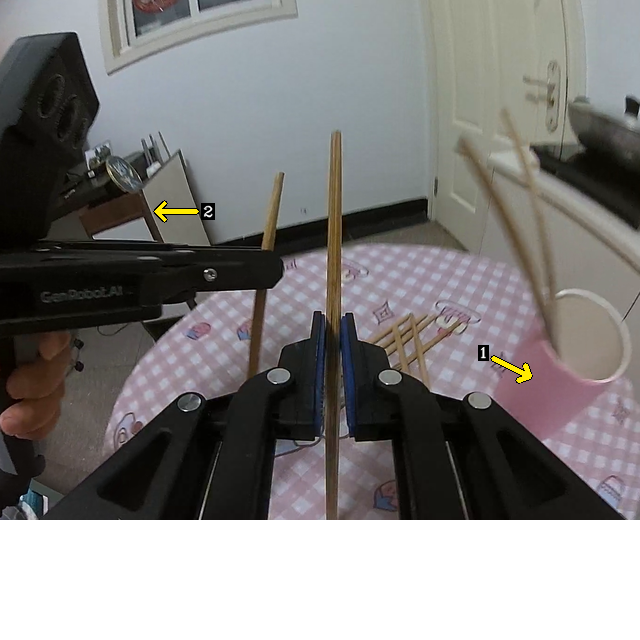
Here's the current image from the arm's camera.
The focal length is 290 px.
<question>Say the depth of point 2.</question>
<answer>92.6 cm.</answer>
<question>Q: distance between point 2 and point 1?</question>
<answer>110.1 cm.</answer>
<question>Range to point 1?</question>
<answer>13.9 cm.</answer>
